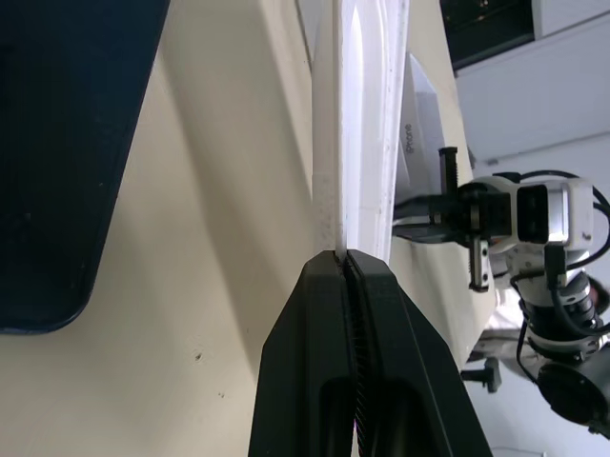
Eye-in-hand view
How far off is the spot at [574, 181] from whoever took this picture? Around 9.3 inches.
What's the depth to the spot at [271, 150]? Looks like 7.9 inches.
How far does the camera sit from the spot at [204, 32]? It's 6.9 inches away.
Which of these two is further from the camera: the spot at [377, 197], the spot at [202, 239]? Looks like the spot at [202, 239].
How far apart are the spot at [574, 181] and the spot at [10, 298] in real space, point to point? Approximately 11.3 inches.
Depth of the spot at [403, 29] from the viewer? Roughly 5.0 inches from the viewpoint.
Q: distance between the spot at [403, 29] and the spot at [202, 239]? They're about 4.3 inches apart.
